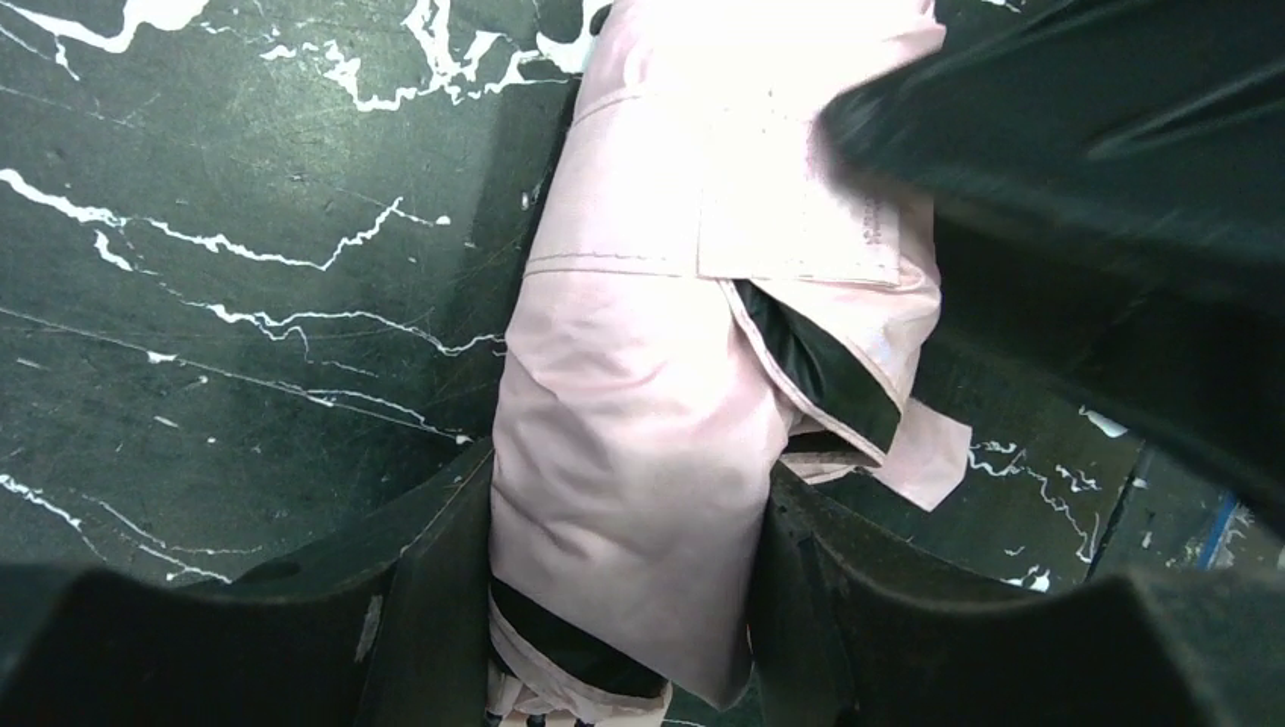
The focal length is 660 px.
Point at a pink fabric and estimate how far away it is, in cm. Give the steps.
Location: (653, 408)
Edge pixels: (508, 352), (917, 352)
Size in the image = 917 - 508 = 409 px
Real size: about 7.0 cm
Depth = focal length * real size / size in the image = 660 * 7.0 / 409 = 11.3 cm
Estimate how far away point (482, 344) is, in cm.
14.4
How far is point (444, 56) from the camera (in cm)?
13.0
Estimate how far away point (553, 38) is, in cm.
13.7
